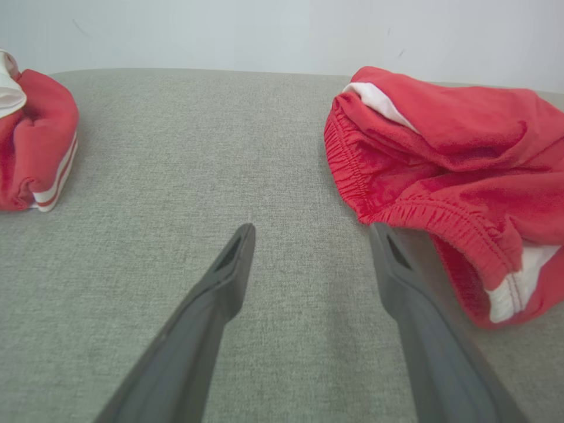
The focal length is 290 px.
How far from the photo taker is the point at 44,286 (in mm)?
157

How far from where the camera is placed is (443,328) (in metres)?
0.06

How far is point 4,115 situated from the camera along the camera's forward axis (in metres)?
0.22

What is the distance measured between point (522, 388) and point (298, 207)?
15.3 cm

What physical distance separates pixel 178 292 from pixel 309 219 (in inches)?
3.40

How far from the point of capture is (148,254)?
16.8cm

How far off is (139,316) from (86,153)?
0.15 meters

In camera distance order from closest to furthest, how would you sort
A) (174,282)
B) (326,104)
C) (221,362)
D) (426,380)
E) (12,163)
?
(426,380) < (221,362) < (174,282) < (12,163) < (326,104)

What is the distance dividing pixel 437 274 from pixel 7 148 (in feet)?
0.97

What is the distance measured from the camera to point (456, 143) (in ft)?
0.47

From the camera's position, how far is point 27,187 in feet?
0.58

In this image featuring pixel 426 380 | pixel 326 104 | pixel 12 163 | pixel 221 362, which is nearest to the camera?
pixel 426 380

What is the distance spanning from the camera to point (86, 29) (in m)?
0.56

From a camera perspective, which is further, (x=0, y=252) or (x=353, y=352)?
(x=0, y=252)

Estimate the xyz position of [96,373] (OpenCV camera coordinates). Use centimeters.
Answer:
(-8.4, 7.3, 13.0)

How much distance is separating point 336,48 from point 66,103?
1.594 feet

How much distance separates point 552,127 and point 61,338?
0.28m

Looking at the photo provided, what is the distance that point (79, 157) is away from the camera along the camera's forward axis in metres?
0.23

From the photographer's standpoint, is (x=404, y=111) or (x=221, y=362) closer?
(x=221, y=362)

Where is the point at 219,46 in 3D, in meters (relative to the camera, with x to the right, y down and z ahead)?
(-0.118, -0.317, 0.568)

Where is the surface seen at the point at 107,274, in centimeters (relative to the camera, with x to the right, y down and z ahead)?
(-9.4, 3.4, 16.1)

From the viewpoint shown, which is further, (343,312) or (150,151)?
(150,151)

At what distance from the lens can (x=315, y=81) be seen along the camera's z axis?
1.168 ft
